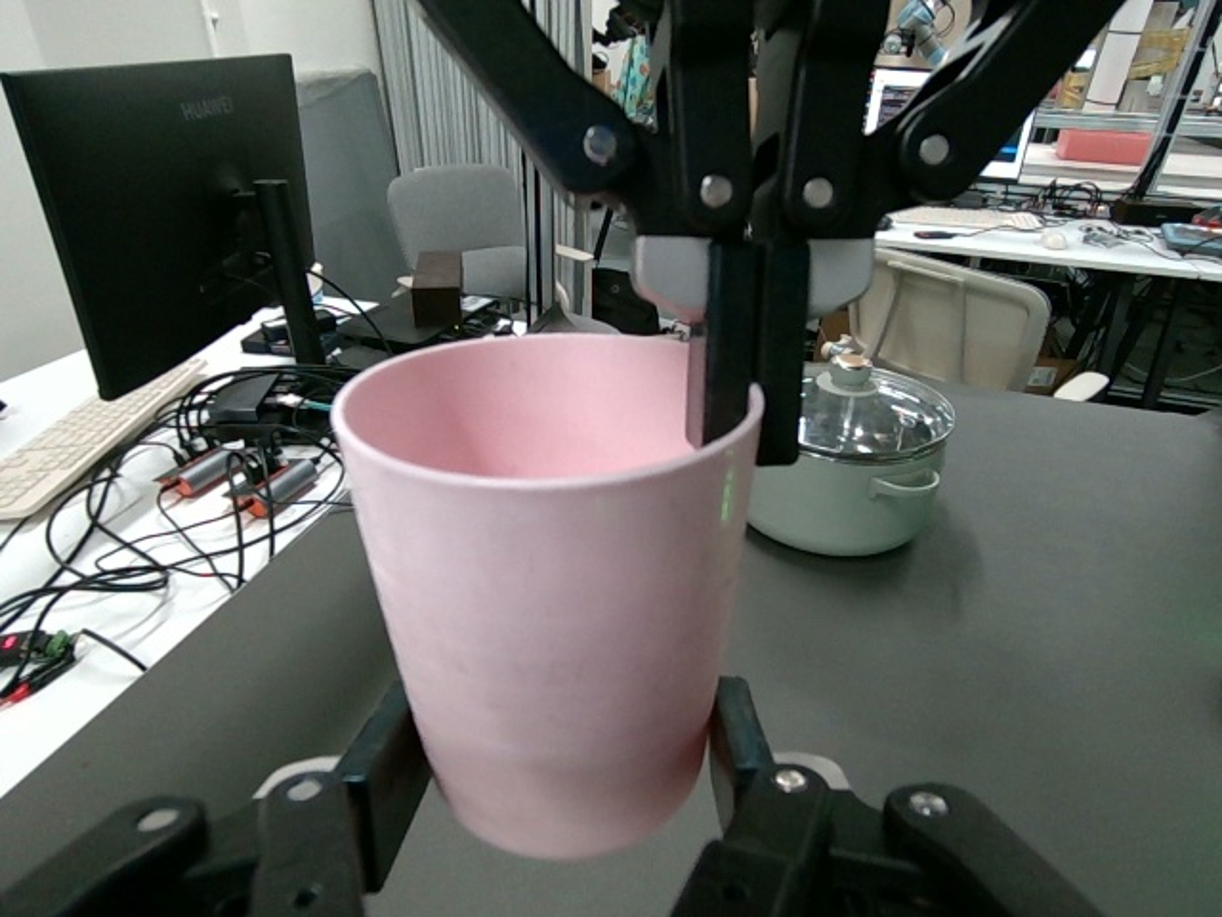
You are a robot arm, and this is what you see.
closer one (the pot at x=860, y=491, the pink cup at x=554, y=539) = pink cup
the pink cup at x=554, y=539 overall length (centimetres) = 9.3
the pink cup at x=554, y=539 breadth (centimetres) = 5.4
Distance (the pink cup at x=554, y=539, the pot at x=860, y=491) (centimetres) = 71.0
